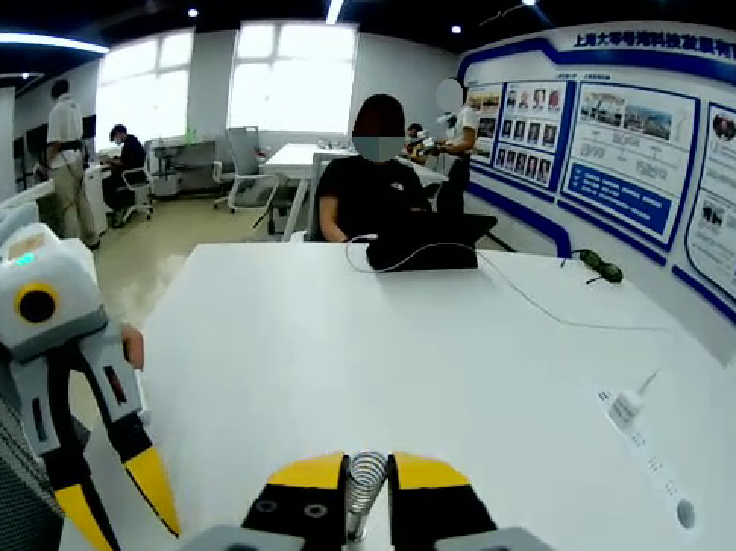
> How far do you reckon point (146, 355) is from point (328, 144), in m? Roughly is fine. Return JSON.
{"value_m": 3.80}
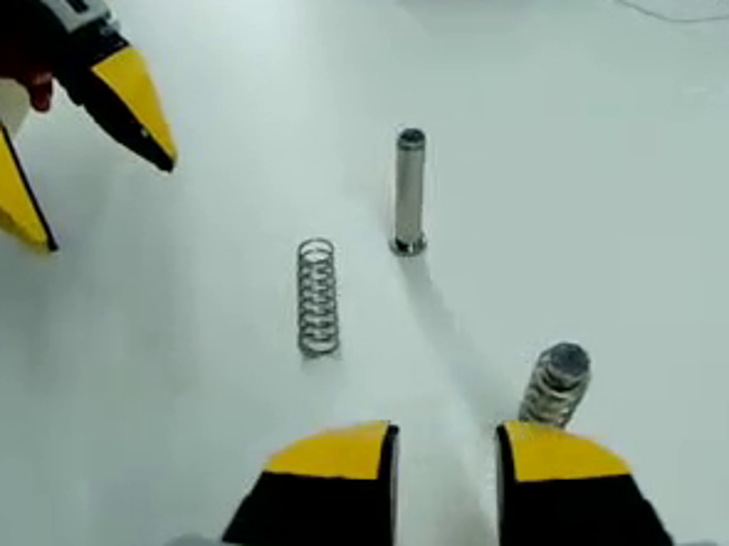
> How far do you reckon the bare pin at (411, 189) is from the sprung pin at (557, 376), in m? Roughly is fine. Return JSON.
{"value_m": 0.11}
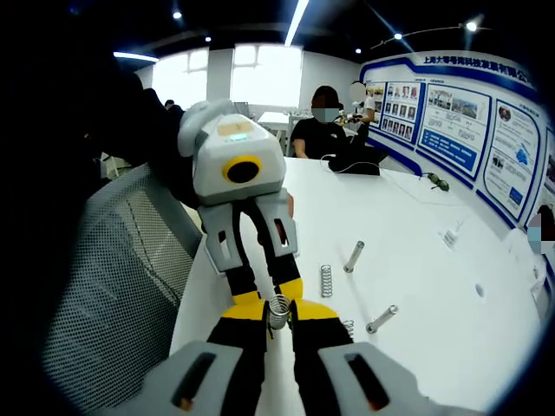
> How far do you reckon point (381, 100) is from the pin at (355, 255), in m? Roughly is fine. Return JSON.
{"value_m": 4.00}
